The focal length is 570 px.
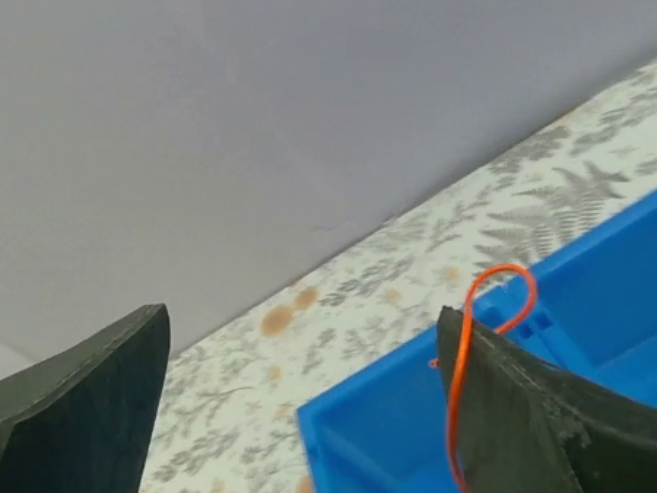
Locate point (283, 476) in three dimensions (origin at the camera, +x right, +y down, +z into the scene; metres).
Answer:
(-0.038, 0.193, 0.478)

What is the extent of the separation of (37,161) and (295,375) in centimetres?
30.4

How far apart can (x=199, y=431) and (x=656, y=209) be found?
448mm

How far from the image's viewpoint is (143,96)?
478 millimetres

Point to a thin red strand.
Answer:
(466,321)

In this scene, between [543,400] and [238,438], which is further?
[238,438]

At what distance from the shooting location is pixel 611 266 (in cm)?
33.9

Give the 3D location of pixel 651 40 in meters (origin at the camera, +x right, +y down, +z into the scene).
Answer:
(0.308, -0.197, 0.552)

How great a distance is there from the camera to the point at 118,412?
110mm

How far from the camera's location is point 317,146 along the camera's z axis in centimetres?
54.1

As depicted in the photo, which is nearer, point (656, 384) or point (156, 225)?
point (656, 384)

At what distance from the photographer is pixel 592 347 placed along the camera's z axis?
1.237 ft

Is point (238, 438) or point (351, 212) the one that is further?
point (351, 212)

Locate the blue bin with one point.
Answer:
[641, 247]

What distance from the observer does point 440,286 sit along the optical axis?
51.8cm

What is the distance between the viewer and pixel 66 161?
49.8cm

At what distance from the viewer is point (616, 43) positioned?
54.5 cm

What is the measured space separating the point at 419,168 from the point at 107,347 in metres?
0.50
